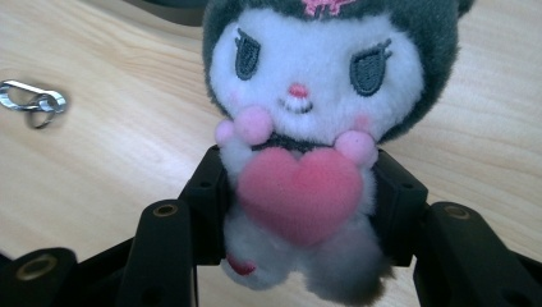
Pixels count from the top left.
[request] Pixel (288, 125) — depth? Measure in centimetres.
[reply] It's roughly 6.8 cm from the lens.
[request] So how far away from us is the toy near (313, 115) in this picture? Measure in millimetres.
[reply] 66 mm, roughly.
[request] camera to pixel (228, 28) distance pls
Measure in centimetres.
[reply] It's 6.6 cm away.
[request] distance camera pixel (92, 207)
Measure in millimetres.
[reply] Looks like 218 mm.
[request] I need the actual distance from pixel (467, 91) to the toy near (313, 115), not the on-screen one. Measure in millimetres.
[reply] About 162 mm apart.
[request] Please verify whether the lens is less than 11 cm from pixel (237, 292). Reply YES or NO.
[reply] NO.
